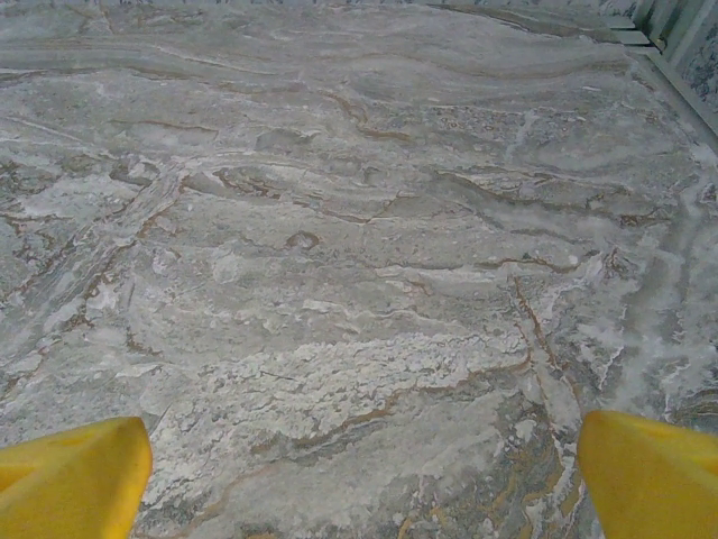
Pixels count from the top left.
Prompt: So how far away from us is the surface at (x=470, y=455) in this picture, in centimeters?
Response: 14.7

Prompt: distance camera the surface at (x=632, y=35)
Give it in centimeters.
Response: 38.3

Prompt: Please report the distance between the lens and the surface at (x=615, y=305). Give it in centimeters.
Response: 18.5

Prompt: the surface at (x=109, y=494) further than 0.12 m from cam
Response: No.

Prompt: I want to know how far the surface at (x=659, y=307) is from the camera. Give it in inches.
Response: 7.3

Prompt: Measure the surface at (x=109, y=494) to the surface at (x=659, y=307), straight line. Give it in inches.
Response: 8.1

